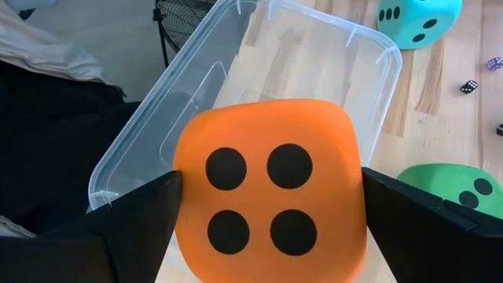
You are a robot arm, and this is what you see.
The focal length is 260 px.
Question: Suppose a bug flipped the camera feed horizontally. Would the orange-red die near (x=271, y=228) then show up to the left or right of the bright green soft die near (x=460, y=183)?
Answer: right

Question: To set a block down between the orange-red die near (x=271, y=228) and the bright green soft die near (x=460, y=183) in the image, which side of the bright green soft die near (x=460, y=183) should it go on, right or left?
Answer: left

